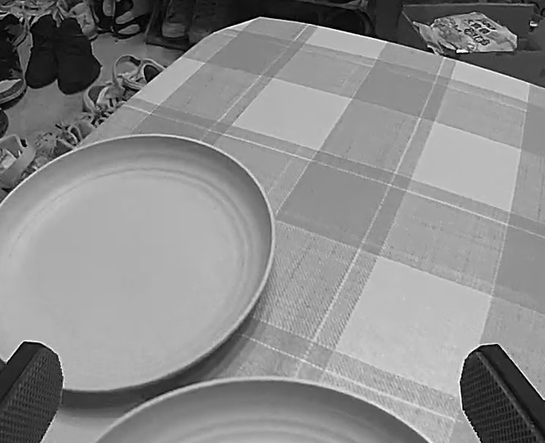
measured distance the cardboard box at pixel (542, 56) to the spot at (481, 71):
17.2in
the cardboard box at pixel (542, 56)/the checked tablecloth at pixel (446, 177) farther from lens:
the cardboard box
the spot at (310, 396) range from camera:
8.7in
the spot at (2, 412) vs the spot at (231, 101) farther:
the spot at (231, 101)
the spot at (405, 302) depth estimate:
11.4in
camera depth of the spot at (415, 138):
15.3in
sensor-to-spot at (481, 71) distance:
17.7in
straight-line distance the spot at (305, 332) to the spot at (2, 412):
8.4in
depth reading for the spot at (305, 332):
11.1in
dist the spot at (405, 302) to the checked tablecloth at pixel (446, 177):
4.5in
